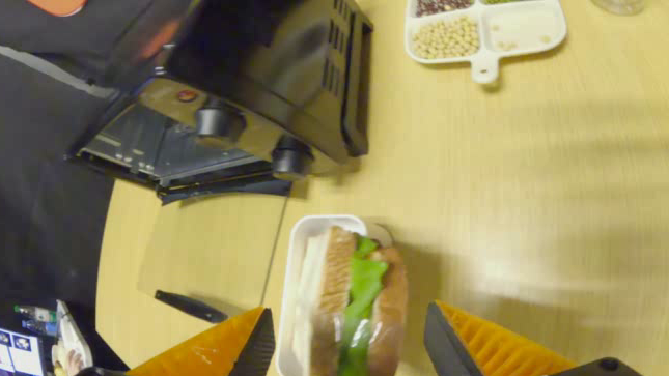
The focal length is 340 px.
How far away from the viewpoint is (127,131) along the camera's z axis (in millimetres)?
429

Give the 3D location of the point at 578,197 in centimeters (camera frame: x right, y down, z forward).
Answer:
(17.2, 0.9, 19.1)

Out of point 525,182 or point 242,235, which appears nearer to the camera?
point 525,182

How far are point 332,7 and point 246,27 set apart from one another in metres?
0.132

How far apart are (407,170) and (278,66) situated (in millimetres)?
142

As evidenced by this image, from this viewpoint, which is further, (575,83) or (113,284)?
(113,284)

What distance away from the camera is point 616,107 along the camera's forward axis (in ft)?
0.605

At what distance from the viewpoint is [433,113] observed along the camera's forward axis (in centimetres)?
28.0

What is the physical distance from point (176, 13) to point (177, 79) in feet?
0.235

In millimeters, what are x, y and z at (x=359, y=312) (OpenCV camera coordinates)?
(11, 61, 135)

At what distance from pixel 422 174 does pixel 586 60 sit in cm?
19.1

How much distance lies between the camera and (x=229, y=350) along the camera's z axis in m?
0.101

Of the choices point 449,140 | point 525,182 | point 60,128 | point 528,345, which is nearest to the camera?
point 528,345

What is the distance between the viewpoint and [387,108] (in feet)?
1.024

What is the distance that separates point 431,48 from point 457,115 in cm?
8.6

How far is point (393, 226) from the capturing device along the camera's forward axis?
10.63 inches

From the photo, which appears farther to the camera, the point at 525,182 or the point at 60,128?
the point at 60,128

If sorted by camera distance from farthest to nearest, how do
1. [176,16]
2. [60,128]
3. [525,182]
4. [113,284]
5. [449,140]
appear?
[60,128] → [113,284] → [449,140] → [525,182] → [176,16]

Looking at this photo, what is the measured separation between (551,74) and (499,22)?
0.259ft

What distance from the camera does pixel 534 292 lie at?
18.9 cm

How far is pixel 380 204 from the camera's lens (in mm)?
283

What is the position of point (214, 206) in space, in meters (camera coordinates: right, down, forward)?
(-0.161, 0.029, 0.428)

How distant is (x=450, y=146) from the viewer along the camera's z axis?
10.31 inches
